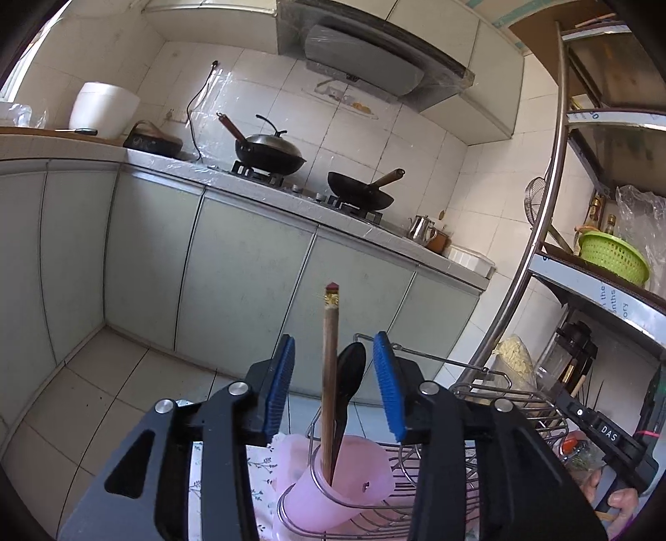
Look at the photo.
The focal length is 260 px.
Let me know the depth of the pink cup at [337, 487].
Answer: about 122 mm
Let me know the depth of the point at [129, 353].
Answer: about 760 mm
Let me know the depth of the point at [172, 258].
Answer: about 747 mm
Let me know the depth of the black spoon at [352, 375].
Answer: about 148 mm
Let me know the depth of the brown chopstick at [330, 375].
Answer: about 131 mm
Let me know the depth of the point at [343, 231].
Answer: about 820 mm
